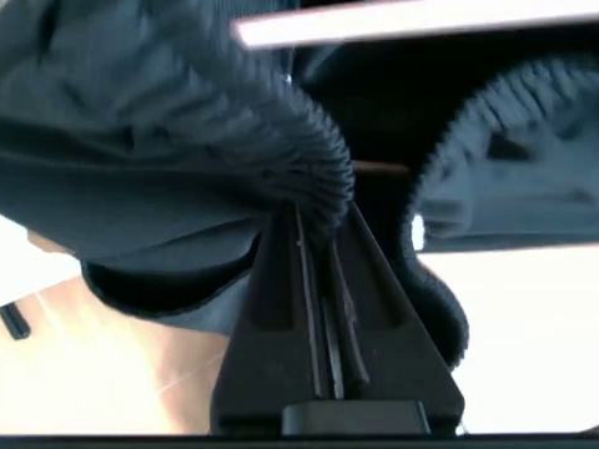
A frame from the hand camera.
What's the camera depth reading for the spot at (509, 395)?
47.5 in
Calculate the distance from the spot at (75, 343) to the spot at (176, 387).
12.7 in
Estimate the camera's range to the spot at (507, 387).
47.7 in
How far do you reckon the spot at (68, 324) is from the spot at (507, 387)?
51.0 in
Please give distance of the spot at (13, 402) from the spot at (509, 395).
56.1 in
